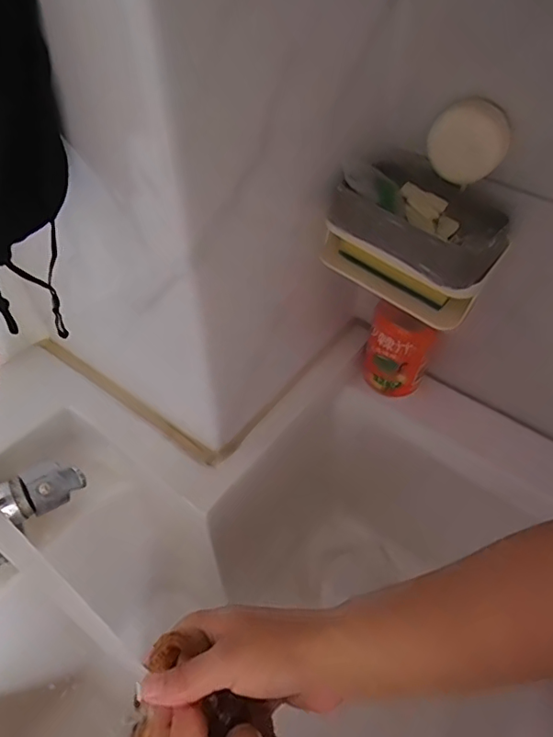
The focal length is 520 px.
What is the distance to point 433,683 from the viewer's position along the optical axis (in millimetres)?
304

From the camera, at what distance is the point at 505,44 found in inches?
13.96

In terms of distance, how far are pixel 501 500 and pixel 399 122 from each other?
0.343 metres

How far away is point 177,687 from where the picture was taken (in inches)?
12.06

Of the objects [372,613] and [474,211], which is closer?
[372,613]

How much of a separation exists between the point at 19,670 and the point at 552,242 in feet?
1.813

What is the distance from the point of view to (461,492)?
1.639 ft

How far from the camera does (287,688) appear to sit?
30.2 cm

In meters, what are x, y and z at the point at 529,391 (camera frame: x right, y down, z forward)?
(0.238, 0.022, 0.493)

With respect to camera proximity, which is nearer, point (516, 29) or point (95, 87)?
point (95, 87)

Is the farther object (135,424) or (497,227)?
(135,424)

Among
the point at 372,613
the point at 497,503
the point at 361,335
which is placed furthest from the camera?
the point at 361,335

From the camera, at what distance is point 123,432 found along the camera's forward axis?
48.7 centimetres

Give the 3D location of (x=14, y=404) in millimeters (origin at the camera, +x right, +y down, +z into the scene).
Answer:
(-261, 36, 522)

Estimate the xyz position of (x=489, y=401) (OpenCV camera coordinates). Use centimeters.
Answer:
(21.3, 3.3, 52.5)

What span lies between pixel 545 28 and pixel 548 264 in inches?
6.37

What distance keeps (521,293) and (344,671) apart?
32.0 centimetres

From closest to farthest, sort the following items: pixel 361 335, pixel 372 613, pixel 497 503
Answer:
pixel 372 613, pixel 497 503, pixel 361 335

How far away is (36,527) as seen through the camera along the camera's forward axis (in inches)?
18.09

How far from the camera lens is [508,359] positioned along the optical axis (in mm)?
488

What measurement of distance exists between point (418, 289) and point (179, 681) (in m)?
0.307

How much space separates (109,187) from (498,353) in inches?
14.36

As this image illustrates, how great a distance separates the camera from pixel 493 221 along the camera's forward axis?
38.5 cm
